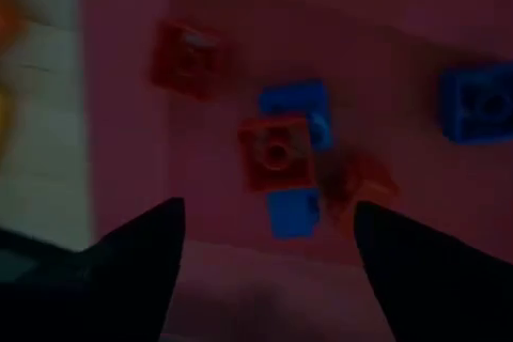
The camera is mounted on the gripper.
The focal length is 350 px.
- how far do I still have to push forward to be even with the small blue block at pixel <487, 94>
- ~58mm
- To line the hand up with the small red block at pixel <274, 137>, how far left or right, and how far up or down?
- 5mm right and 7mm up
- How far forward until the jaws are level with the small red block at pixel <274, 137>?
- ~53mm
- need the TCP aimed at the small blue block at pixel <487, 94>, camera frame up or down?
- up
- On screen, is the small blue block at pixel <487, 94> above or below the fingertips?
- above
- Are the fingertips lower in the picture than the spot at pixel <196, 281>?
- no
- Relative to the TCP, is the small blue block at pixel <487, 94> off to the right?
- yes
